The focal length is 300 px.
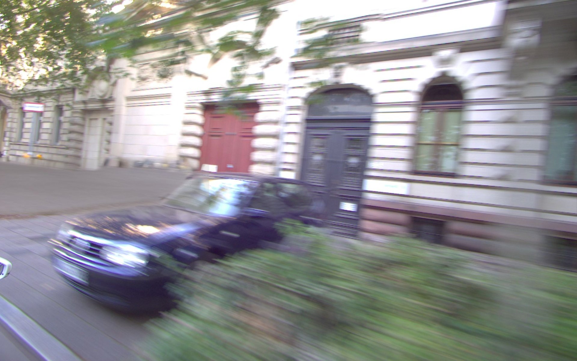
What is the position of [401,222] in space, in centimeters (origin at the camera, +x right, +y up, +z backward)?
(265, -78, -707)

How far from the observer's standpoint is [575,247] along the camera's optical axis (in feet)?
19.1

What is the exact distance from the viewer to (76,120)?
15.0 m

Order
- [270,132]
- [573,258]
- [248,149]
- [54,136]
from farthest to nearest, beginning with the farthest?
1. [54,136]
2. [248,149]
3. [270,132]
4. [573,258]

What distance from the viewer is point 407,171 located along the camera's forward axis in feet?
23.7

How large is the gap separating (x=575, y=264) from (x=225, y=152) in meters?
9.46

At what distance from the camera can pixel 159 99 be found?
1191 cm

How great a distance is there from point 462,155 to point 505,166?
892 mm

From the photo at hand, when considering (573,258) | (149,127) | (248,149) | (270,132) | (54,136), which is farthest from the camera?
(54,136)

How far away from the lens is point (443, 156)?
7285 millimetres

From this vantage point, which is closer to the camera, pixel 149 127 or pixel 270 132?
pixel 270 132

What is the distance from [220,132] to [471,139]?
772cm

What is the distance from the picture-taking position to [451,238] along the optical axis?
652 cm

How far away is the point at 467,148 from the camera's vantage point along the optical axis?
21.5 feet

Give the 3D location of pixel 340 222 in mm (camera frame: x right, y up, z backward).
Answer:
(1397, -917, -8247)

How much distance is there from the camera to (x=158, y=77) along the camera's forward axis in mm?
2549

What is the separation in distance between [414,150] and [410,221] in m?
1.71

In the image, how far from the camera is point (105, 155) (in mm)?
13477

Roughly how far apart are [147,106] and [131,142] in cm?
170

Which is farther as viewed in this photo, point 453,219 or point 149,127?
point 149,127

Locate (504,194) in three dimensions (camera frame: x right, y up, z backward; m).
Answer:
(4.45, -0.12, -6.16)

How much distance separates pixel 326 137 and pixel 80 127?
13694mm

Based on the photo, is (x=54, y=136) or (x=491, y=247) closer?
(x=491, y=247)
